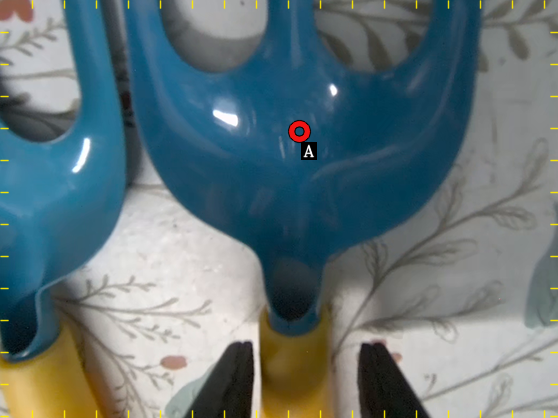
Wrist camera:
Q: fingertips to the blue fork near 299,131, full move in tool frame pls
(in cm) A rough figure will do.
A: 0 cm left, then 6 cm up, then 1 cm forward
